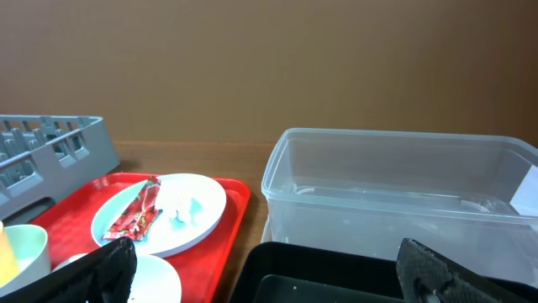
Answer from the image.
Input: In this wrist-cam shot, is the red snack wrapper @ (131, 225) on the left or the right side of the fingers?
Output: left
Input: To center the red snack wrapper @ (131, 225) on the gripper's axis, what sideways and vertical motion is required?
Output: left: 7.4 in, down: 7.0 in
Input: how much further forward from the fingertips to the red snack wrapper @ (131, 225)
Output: 8.8 in
